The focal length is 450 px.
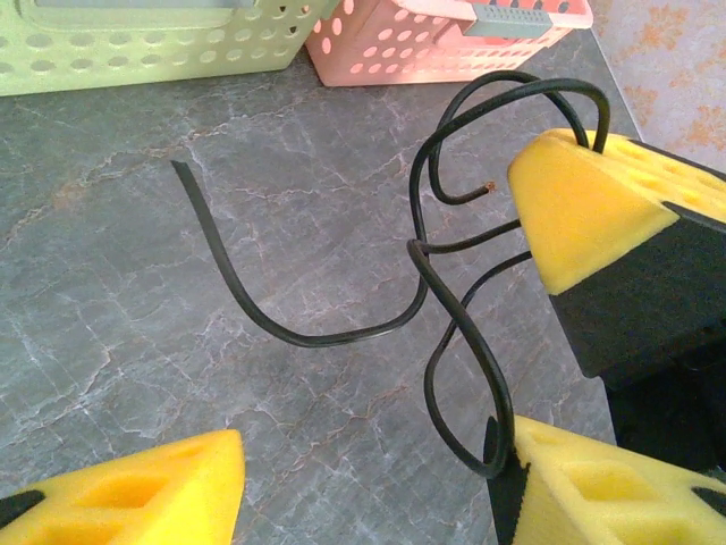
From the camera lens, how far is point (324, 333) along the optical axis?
0.239m

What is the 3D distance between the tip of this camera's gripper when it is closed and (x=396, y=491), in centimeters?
16.2

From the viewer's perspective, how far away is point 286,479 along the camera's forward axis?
208 mm

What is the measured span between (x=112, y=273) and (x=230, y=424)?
0.280 ft

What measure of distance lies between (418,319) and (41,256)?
0.193 m

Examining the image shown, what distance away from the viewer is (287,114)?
26.8 centimetres

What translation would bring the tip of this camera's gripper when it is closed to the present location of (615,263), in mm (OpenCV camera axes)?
(62, -37, 16)

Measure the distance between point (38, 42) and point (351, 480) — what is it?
233 millimetres

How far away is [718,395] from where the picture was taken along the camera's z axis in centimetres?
11.8

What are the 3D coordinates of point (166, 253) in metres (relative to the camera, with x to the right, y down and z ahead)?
(-0.090, -0.009, 0.209)

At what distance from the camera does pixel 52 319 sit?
0.180 meters

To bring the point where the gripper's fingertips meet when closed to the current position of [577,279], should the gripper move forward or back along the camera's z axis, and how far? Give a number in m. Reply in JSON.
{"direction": "forward", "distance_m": 0.021}

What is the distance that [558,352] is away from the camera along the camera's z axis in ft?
1.077

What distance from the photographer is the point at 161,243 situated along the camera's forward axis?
210mm

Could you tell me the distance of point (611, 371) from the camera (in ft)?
0.424

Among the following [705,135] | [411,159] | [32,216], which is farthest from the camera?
[705,135]

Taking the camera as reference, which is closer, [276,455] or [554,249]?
[554,249]

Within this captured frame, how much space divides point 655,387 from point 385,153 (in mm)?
214

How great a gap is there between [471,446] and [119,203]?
0.232 m

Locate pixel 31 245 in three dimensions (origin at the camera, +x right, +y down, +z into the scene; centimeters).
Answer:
(-13.5, -1.1, 18.3)

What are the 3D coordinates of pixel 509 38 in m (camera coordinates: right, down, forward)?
(0.105, -0.162, 0.305)

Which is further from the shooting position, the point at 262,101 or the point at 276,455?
the point at 262,101

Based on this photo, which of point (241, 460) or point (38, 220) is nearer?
point (241, 460)

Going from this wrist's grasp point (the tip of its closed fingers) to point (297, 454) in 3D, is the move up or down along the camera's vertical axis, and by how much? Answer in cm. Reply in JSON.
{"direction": "down", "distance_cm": 5.2}

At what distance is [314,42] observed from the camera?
27.3 cm

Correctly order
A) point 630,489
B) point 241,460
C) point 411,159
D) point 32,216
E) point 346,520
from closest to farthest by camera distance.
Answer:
1. point 630,489
2. point 241,460
3. point 32,216
4. point 346,520
5. point 411,159

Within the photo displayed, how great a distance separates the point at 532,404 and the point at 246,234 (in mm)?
218
